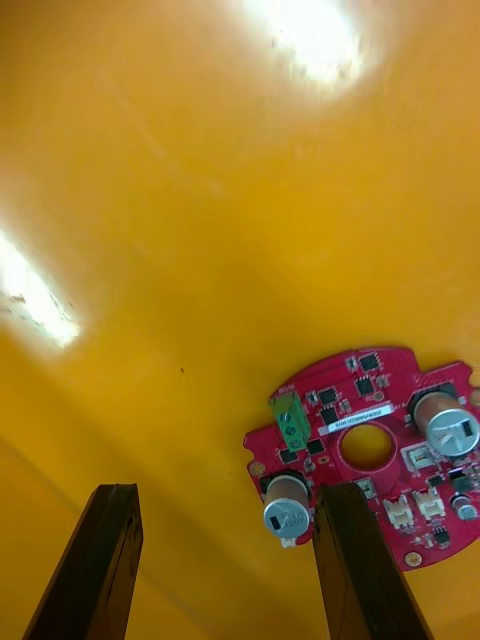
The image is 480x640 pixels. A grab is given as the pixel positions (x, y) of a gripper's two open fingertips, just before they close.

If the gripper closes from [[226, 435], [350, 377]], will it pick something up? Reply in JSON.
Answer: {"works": true}

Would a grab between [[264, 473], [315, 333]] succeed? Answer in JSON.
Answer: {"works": false, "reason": "slips"}

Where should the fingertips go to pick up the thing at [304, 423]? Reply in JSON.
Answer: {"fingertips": [[254, 436], [333, 403]]}

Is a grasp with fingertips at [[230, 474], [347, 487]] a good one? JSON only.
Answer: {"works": true}

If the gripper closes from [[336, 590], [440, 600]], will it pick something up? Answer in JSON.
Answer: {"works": false, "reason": "misses"}

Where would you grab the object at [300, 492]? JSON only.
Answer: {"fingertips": [[237, 492], [338, 501]]}

